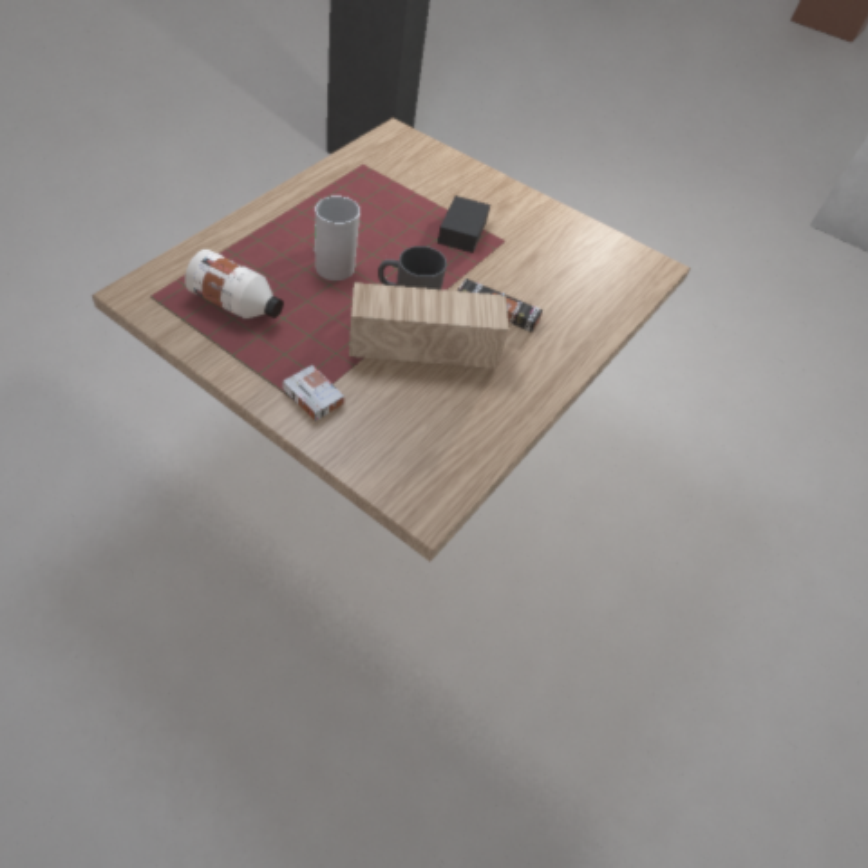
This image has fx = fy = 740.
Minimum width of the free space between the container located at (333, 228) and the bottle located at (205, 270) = 101 mm
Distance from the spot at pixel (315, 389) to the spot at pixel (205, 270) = 248 mm
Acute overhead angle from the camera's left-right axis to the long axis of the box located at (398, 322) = 0 degrees
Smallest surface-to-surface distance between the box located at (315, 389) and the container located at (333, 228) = 199 mm
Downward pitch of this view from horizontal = 51 degrees
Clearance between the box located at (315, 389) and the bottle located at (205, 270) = 100 mm
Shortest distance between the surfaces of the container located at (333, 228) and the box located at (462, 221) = 151 mm
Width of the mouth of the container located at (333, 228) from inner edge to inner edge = 63 mm
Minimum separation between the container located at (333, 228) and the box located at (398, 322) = 94 mm
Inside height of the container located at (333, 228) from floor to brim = 106 mm
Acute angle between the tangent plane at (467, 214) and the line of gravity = 90 degrees
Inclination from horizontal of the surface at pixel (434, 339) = 90 degrees
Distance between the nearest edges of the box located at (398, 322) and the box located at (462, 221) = 186 mm
